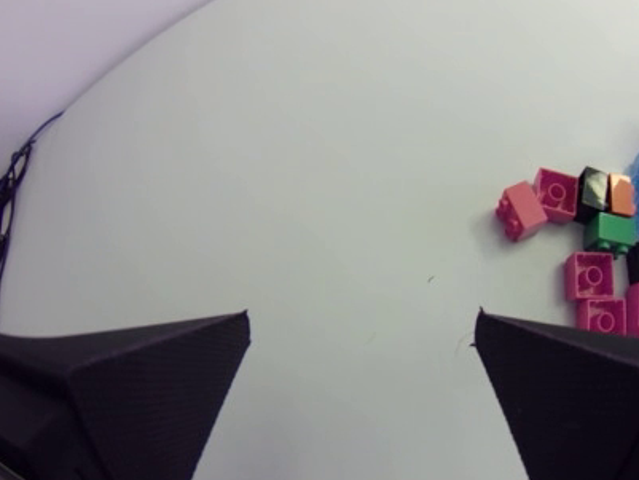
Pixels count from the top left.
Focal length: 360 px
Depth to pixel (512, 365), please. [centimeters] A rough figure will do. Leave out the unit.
8
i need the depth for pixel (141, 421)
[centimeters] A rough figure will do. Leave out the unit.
6
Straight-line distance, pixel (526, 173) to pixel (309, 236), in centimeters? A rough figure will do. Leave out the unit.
18
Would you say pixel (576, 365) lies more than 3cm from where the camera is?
yep
